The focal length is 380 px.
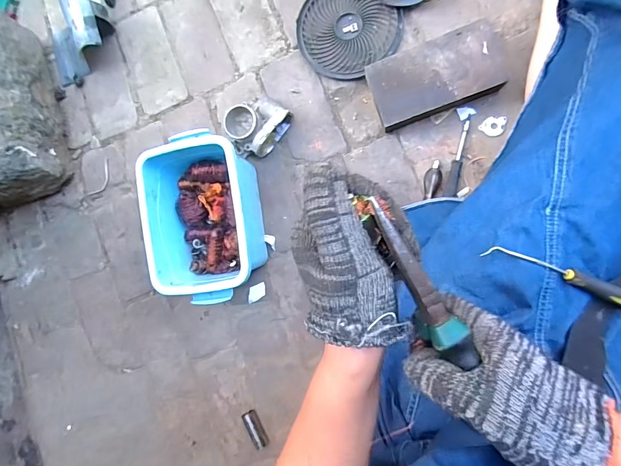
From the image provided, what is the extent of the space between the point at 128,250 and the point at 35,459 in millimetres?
572

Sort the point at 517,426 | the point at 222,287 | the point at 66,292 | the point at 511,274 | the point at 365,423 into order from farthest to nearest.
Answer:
the point at 66,292 > the point at 222,287 > the point at 511,274 > the point at 365,423 > the point at 517,426

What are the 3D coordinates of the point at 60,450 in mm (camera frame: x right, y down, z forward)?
(-599, 522, 920)

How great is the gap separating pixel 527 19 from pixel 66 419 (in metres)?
1.304

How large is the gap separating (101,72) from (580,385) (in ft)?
3.273

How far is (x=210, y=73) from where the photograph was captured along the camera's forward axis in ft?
2.690

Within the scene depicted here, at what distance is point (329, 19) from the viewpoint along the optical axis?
751mm

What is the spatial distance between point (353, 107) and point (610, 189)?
1.656ft

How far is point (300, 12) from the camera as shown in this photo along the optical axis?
2.501 feet

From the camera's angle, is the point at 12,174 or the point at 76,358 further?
the point at 76,358

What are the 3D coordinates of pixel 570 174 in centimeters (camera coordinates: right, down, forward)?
(23.4, -5.3, 34.4)

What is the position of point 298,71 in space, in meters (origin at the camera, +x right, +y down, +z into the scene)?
(-0.025, -0.325, 0.772)

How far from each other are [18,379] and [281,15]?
1.041m

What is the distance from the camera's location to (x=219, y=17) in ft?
2.657

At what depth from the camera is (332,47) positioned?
75.5 cm

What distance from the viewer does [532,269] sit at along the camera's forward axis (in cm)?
35.2

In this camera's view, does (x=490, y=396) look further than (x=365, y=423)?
No

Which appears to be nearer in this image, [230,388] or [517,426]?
[517,426]

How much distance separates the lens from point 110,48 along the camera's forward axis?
2.782 feet

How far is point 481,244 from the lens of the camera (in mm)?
377

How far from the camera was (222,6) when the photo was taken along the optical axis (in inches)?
31.78

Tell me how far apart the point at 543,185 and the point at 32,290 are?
3.454 ft

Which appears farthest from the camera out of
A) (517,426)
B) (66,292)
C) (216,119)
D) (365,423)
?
(66,292)
